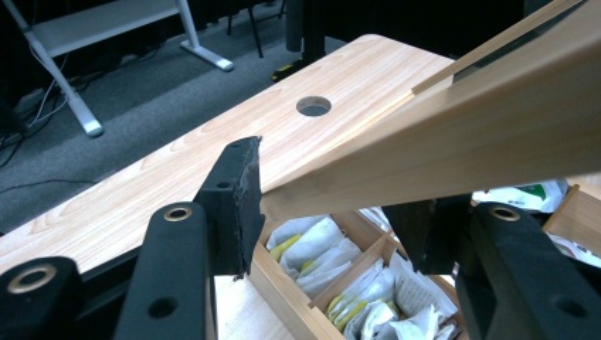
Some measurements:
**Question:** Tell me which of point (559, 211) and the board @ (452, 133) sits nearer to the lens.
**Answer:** The board @ (452, 133).

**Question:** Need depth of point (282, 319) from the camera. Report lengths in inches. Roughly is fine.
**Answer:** About 9 inches.

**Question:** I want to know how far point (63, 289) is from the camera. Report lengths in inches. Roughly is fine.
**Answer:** About 2 inches.

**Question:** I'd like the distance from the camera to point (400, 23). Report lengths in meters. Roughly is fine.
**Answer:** About 1.26 meters.

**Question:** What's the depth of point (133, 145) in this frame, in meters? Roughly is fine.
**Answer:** About 1.40 meters.

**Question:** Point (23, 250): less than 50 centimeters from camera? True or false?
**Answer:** True.

